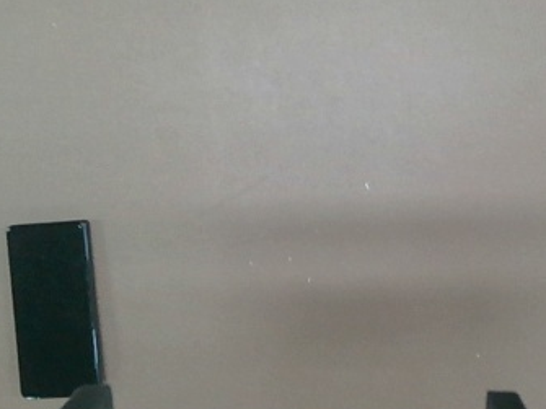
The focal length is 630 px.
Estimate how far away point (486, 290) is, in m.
0.56
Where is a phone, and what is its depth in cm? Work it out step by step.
Pixel: (52, 307)
Opposite edges: (13, 313), (97, 306)
Span in the image = √((97 - 13)² + (313 - 306)²) = 84 px
Physical span ≈ 7.7 cm
Distance = focal length · physical span / span in the image = 630 · 7.7 / 84 = 57.8 cm
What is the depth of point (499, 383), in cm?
56.4
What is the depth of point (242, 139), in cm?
55.3
